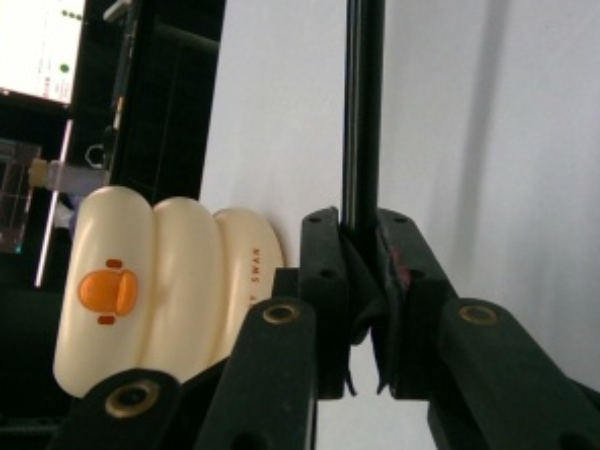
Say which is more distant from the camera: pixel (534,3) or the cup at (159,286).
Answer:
cup at (159,286)
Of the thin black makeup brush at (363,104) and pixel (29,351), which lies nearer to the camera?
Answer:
thin black makeup brush at (363,104)
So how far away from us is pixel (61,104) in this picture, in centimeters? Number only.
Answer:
153.8
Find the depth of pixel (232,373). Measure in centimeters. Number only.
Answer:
6.1
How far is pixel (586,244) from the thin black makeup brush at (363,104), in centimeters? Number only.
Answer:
5.7
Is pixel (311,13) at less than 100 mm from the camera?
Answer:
No
